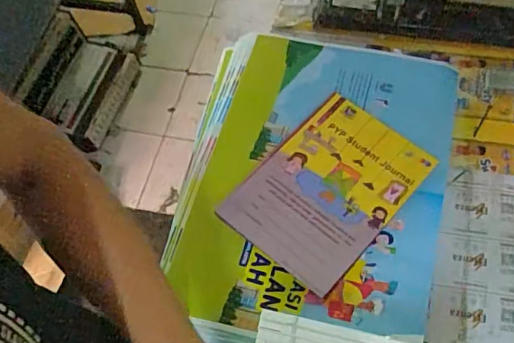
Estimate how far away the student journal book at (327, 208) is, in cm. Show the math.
Edges: (382, 121), (268, 257)
True size: about 21.9 cm
Apparent size = sqrt((382 - 268)^2 + (257 - 121)^2) = 177 px
Focal length: about 480 px
Depth = focal length * true size / apparent size = 480 * 21.9 / 177 = 59.4 cm
